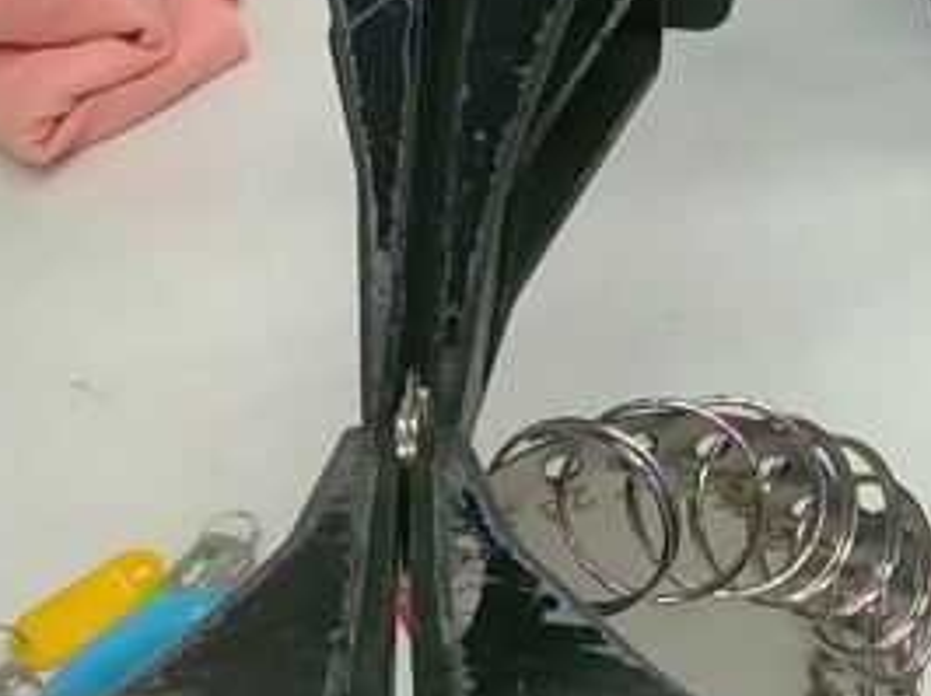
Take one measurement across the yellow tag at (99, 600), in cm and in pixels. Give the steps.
Actual span ~ 4.9 cm
Edges: (14, 657), (162, 558)
Span in pixels = sqrt((162 - 14)**2 + (657 - 558)**2) = 178 px
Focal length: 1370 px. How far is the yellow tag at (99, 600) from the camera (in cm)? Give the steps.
Depth = focal length * actual span / span in pixels = 1370 * 4.9 / 178 = 37.7 cm
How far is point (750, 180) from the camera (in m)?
0.467
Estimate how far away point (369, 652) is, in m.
0.087
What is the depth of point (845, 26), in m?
0.524
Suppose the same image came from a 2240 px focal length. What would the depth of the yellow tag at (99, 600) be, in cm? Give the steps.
Depth = focal length * actual span / span in pixels = 2240 * 4.9 / 178 = 61.7 cm
